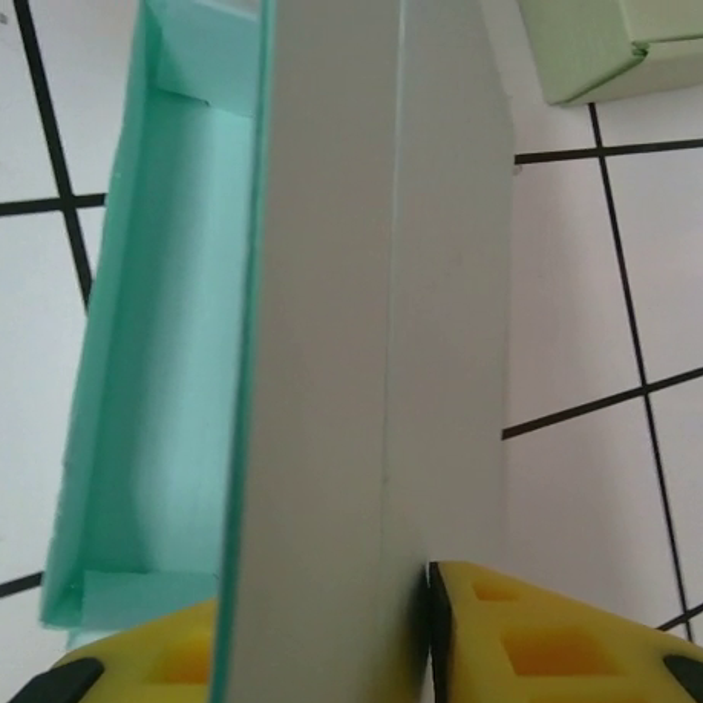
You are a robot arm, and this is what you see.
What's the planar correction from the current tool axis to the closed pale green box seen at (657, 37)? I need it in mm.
right: 97, up: 84

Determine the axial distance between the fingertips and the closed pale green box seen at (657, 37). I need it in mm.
167

